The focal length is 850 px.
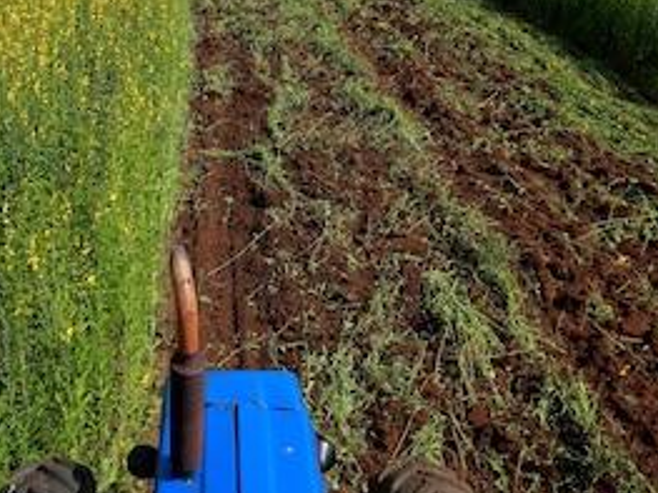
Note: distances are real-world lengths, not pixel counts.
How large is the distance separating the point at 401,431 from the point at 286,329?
1025 mm

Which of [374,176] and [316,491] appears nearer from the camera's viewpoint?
[316,491]

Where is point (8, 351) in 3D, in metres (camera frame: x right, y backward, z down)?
(-1.25, -3.25, 0.41)

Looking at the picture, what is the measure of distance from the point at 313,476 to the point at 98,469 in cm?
142

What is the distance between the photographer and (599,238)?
20.6 ft

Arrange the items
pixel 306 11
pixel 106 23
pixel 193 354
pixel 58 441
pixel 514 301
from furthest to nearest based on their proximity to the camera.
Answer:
pixel 306 11, pixel 106 23, pixel 514 301, pixel 58 441, pixel 193 354

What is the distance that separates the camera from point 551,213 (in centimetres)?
659

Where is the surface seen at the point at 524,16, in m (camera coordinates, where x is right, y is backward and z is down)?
(2.95, -13.27, -3.56)

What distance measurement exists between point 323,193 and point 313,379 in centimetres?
236

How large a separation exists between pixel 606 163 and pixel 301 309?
3513 mm

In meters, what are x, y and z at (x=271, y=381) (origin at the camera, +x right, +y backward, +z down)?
(-0.22, -3.13, 0.48)

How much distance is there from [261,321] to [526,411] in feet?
5.03

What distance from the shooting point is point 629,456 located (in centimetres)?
429

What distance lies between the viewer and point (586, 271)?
5.86 meters

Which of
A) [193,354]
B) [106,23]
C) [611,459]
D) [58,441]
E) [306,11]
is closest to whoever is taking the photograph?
[193,354]

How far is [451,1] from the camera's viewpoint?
1373 centimetres

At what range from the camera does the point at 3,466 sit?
9.54ft

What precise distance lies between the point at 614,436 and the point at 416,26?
8.31 metres

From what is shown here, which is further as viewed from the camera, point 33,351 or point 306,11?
point 306,11

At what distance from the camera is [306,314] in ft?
17.0

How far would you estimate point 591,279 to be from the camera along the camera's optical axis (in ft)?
18.9

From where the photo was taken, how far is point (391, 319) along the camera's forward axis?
17.0 ft

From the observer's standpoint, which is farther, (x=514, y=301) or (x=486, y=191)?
(x=486, y=191)
